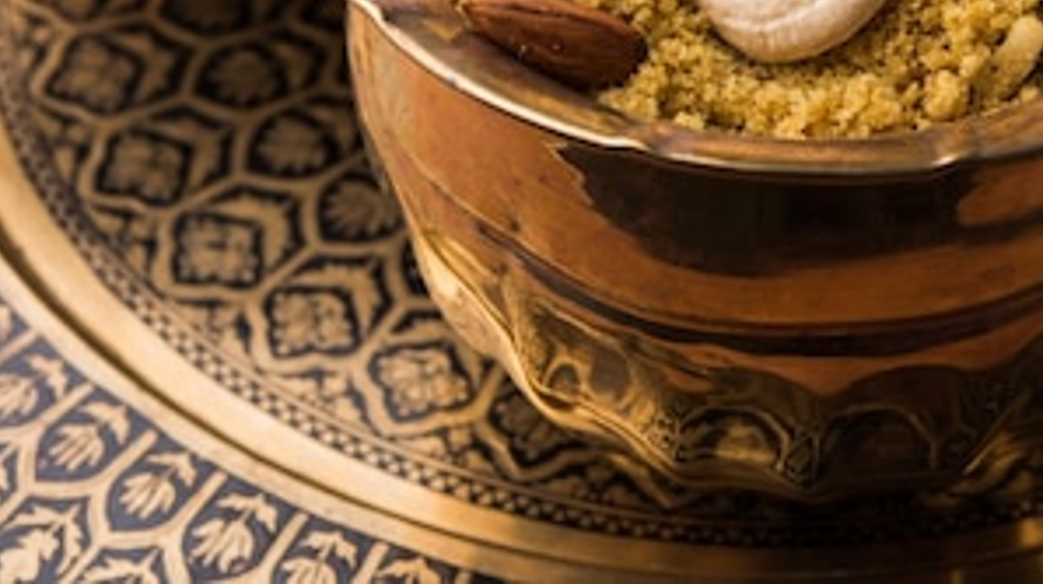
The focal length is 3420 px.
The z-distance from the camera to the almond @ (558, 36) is 37.7 cm.
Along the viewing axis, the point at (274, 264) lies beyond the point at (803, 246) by 9.0 cm.
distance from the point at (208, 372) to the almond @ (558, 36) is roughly 10.1 cm
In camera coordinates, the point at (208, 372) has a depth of 45.0 cm.
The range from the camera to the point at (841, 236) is 37.5 cm.
